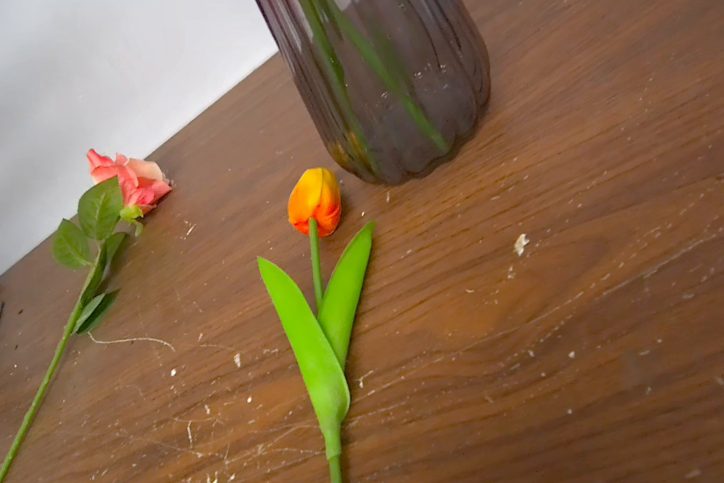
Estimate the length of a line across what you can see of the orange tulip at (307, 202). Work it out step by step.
Actual size ≈ 3.2 cm
Endpoints: (288, 202), (340, 202)
Size in the image = 340 - 288 = 52 px
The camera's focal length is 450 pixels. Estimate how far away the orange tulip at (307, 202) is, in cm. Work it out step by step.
Distance from the camera = focal length · actual size / size in the image = 450 · 3.2 / 52 = 27.7 cm
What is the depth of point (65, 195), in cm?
62.4
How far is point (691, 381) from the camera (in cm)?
14.7
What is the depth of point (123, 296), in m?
0.408
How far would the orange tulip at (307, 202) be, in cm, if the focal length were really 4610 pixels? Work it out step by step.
Distance from the camera = focal length · actual size / size in the image = 4610 · 3.2 / 52 = 283.7 cm
